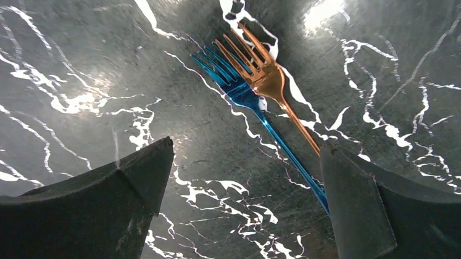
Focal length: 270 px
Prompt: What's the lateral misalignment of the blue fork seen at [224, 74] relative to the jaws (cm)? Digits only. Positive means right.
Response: -1.4

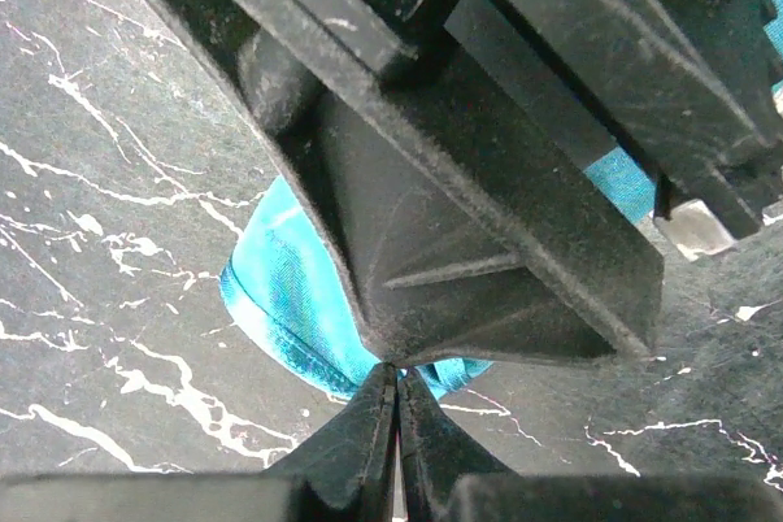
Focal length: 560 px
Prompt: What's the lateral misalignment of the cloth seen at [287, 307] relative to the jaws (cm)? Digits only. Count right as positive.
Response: -3.1

